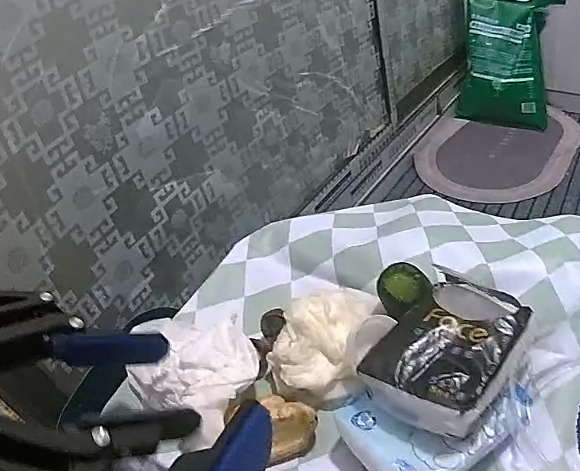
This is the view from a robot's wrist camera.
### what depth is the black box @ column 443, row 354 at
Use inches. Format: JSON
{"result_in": 7.6}

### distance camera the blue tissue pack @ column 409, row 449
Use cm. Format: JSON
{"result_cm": 18.1}

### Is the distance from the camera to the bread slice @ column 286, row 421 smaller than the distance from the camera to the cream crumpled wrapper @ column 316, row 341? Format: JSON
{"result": true}

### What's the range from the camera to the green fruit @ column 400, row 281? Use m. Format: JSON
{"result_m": 0.246}

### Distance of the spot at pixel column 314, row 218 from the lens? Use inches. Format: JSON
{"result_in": 13.6}

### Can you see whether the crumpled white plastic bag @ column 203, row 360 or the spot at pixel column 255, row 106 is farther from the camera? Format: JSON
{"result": "spot at pixel column 255, row 106"}

